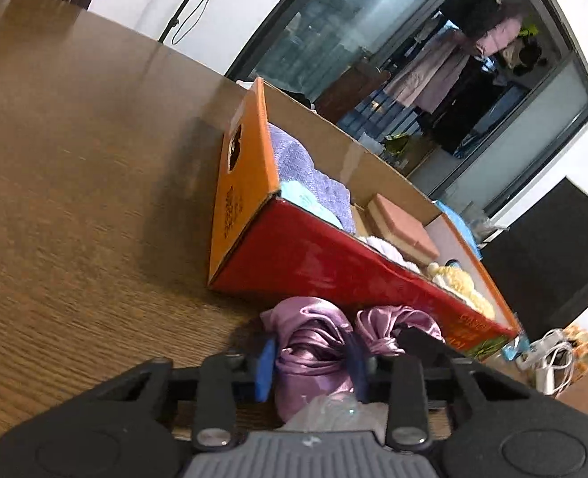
Compute the depth of the wooden table at (68, 182) in camera coordinates. Report lengths in millimeters. Roughly is fine. Don't use digits. -> one hundred sixty-three millimetres
Compute the depth of the shiny purple satin cloth at (314, 343) in camera coordinates. Report lengths in millimeters. Roughly is fine. Don't use digits. -> one hundred thirty-nine millimetres
Compute the depth of the spot at pixel (476, 156) in camera coordinates. Report lengths in millimeters. Roughly is fine. Don't use digits. -> two thousand one hundred thirty-three millimetres
Compute the depth of the spot at pixel (514, 110) in camera coordinates. Report lengths in millimeters. Roughly is fine. Don't use digits. -> one thousand eight hundred ninety-eight millimetres
Compute the depth of the spot at pixel (491, 173) in camera coordinates. Report lengths in millimeters. Roughly is fine. Don't use digits. -> two thousand two hundred twenty-seven millimetres
